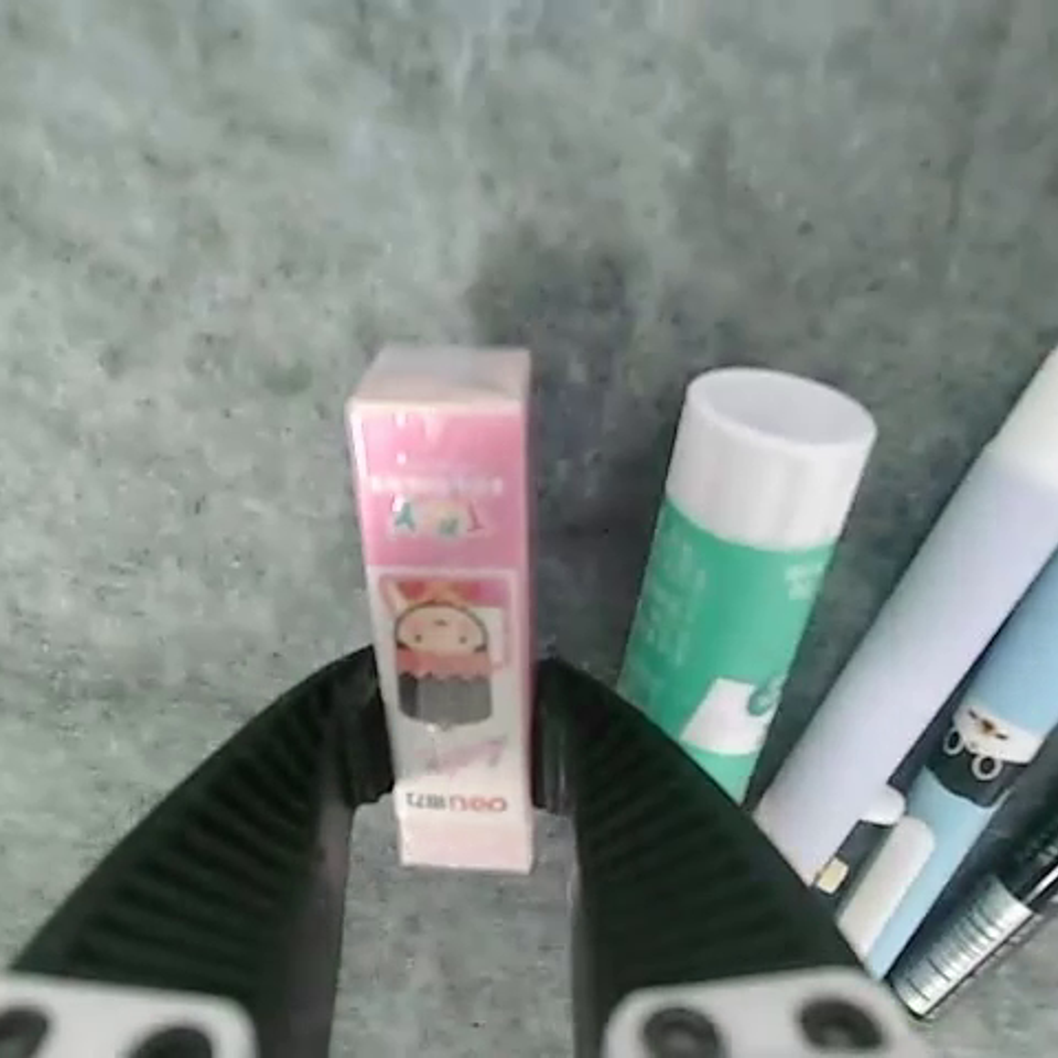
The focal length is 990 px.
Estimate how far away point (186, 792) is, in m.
0.100
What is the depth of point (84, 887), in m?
0.087
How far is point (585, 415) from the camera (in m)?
0.123
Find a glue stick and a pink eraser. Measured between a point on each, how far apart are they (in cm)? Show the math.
Glue stick: at (746, 552), depth ≈ 10.8 cm
Pink eraser: at (441, 519), depth ≈ 10.2 cm
Gap across the image ≈ 3.3 cm
Depth gap = 10.8 - 10.2 = 0.6 cm
Total distance = sqrt(gap across the image^2 + depth gap^2) = sqrt(3.3^2 + 0.6^2) = 3.4 cm
